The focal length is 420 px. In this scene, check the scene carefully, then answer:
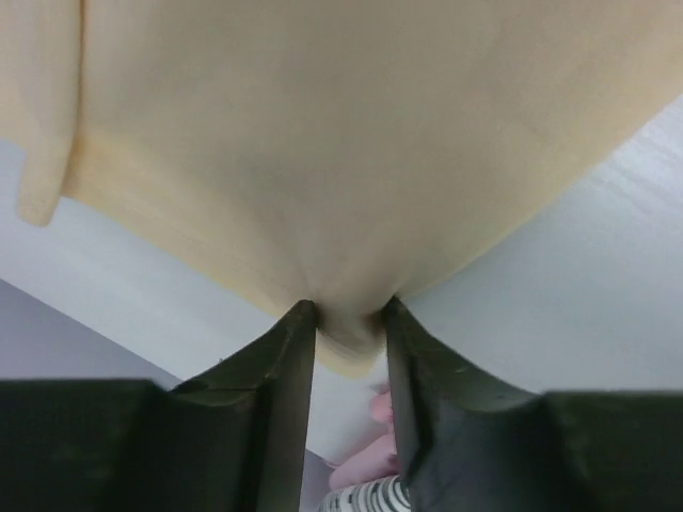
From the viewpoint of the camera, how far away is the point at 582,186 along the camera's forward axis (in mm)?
95

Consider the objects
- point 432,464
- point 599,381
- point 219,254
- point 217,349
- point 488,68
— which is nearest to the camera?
point 432,464

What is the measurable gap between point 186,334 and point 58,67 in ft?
0.51

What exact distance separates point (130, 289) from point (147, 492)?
22.4 cm

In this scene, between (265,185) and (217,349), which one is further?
(217,349)

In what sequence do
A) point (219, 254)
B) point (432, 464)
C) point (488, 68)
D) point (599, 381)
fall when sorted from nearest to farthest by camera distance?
point (432, 464), point (488, 68), point (599, 381), point (219, 254)

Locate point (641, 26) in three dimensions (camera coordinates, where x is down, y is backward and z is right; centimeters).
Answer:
(-4.1, -7.4, 5.3)

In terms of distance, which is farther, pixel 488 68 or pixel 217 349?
pixel 217 349

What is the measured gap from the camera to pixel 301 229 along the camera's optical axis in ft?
0.47

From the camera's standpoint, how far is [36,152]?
168 mm

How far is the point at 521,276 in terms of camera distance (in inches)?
4.69

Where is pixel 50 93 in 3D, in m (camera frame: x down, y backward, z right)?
(-0.057, -0.143, -0.103)

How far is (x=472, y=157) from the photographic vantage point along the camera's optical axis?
102mm

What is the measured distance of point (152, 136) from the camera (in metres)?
0.14

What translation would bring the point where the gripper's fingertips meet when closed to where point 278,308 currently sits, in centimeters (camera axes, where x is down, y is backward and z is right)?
(0.4, -3.5, -3.1)

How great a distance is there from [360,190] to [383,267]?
2.8 cm

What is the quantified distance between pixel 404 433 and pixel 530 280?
0.197 feet

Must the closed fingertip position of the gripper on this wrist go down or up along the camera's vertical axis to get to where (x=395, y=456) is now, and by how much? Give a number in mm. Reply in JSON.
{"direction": "down", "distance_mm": 69}

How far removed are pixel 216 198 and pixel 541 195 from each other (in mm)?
109

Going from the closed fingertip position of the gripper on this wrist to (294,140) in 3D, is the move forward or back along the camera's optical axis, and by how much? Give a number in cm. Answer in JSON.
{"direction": "back", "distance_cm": 2.8}

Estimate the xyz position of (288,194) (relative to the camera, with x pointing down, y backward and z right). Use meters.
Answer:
(-0.020, -0.137, -0.019)

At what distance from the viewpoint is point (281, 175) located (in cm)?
13.2

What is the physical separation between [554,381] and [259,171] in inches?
4.91

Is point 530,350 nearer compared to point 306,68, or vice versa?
point 306,68

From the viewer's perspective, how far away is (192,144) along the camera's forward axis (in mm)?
139

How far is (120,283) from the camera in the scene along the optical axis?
0.764ft

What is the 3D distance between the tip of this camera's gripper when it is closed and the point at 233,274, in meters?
0.06
